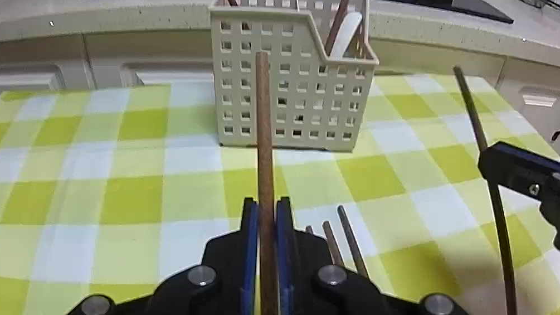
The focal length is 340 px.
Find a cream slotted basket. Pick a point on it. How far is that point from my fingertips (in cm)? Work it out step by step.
Where the fingertips would meet: at (266, 214), depth ~ 13.1 cm
Cream slotted basket: at (290, 87), depth ~ 30.7 cm
Forward = object depth - fingertip depth = 30.7 - 13.1 = 17.6 cm
Right of the fingertips ~ 2.1 cm
Down from the fingertips ~ -6.9 cm
Total distance = sqrt(forward**2 + right**2 + down**2) = sqrt(17.6**2 + 2.1**2 + (-6.9)**2) = 19.0 cm
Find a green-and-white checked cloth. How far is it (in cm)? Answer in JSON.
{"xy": [57, 180], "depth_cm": 29.8}
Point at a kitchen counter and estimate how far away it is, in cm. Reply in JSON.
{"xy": [7, 19], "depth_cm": 44.9}
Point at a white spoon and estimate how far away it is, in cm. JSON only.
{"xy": [346, 33], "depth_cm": 32.9}
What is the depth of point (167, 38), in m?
0.498
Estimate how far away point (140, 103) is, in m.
0.415
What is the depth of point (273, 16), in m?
0.267
